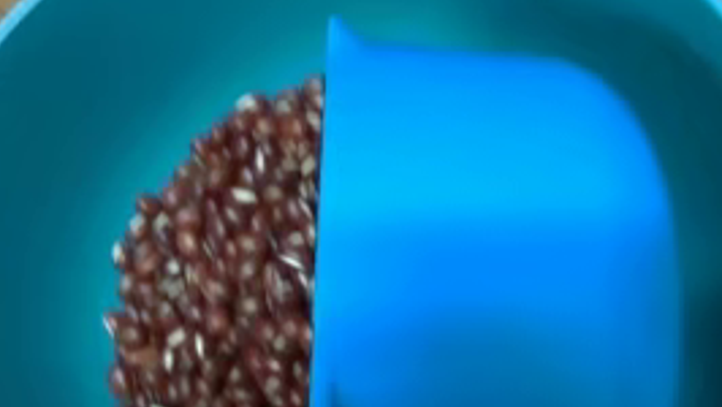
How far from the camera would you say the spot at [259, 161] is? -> About 21.1 cm.
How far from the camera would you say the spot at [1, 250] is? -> About 18.7 cm.
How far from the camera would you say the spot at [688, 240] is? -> About 18.1 cm.
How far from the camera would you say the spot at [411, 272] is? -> About 17.5 cm.
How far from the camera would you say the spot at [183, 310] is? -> About 20.6 cm.
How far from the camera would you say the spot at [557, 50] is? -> About 19.4 cm.
